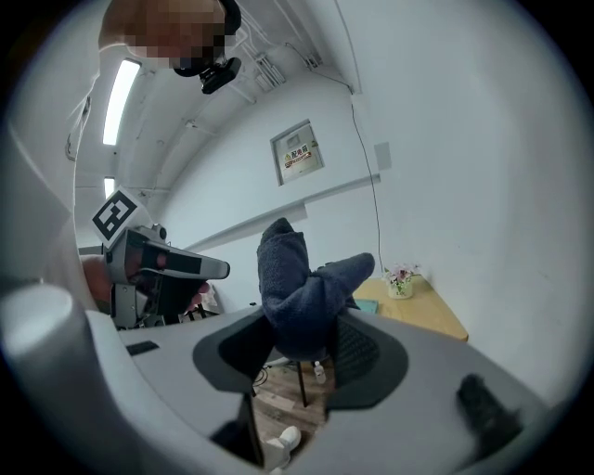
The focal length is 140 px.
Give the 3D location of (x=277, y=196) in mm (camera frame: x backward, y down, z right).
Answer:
(-1337, -399, -212)

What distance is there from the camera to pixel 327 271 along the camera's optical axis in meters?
0.097

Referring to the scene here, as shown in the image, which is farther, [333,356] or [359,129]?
[359,129]

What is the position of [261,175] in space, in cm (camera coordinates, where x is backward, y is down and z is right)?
(-141.6, -65.9, -40.3)

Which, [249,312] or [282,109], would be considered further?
[282,109]

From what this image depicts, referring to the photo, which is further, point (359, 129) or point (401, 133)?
point (359, 129)

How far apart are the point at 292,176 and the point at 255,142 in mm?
714

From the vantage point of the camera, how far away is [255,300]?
182.4cm

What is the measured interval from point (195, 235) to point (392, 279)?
111.30 inches

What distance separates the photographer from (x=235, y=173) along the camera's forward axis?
5.280 feet

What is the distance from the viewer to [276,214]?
154.9cm

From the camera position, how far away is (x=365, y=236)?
105.4 centimetres

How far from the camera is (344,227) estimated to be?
1.124 m

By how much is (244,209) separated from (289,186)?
0.630 m

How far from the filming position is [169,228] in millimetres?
3041

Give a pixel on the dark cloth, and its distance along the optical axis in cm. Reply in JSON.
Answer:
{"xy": [299, 278], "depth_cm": 9.9}

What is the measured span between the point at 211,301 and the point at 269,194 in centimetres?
204.2

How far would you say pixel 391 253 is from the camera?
96.4 centimetres
